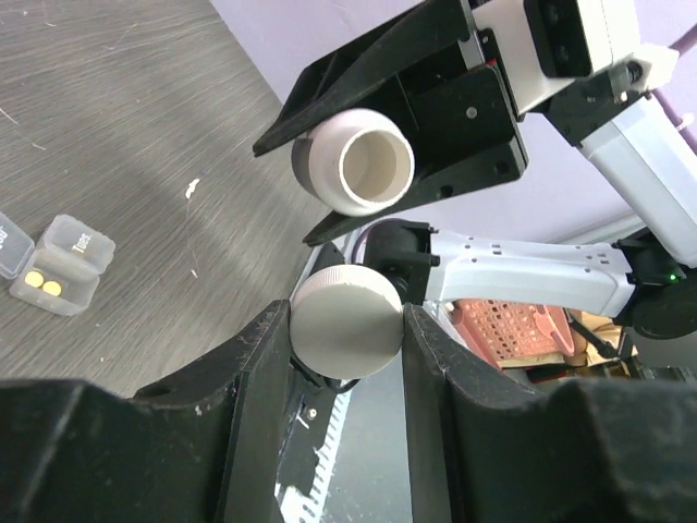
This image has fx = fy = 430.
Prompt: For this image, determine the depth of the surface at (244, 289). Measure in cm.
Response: 41.6 cm

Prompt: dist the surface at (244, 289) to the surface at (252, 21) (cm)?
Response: 41.9 cm

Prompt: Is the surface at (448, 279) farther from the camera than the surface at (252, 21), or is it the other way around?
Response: The surface at (252, 21)

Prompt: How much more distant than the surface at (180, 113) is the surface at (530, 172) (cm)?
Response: 23.9 cm

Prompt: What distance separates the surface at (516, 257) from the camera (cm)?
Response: 42.2 cm

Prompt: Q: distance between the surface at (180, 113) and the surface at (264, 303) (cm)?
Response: 21.2 cm

